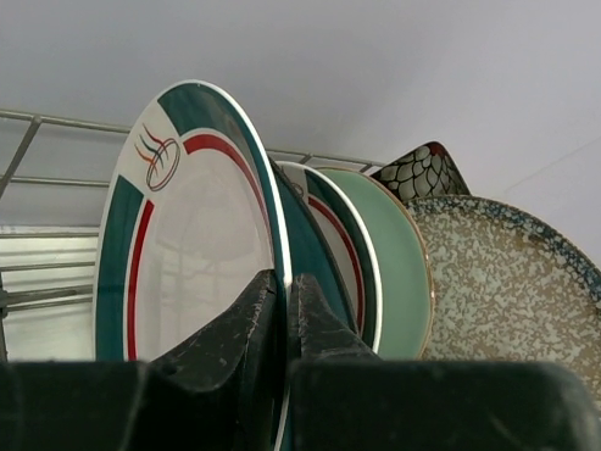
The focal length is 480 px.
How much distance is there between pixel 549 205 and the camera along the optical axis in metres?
0.72

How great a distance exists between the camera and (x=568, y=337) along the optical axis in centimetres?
33.0

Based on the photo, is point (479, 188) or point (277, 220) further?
point (479, 188)

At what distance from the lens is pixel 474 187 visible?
0.70 meters

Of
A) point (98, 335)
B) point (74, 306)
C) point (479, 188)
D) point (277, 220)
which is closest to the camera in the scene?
point (277, 220)

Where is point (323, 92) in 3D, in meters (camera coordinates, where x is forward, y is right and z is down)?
(0.359, 0.017, -0.100)

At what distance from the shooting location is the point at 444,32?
343 millimetres

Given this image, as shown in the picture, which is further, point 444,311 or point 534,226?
point 444,311

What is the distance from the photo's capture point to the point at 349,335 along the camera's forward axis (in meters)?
0.09

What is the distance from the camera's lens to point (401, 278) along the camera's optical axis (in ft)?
1.12

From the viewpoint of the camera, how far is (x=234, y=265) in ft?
0.60

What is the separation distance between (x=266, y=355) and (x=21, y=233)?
0.33 metres

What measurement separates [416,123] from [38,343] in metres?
0.37

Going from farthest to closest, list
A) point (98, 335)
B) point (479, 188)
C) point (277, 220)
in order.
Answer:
point (479, 188) → point (98, 335) → point (277, 220)

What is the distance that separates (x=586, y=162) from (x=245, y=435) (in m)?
0.75

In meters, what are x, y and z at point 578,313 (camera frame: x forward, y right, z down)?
(0.326, 0.192, 0.061)

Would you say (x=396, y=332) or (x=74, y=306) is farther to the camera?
(x=74, y=306)

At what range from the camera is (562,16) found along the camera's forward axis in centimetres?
37.8

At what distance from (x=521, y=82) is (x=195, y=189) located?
0.38 m

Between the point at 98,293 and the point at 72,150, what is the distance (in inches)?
4.19

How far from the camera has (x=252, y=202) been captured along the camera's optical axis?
176 mm

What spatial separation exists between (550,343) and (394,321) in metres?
0.11

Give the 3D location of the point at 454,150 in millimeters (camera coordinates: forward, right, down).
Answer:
(554, 179, -87)
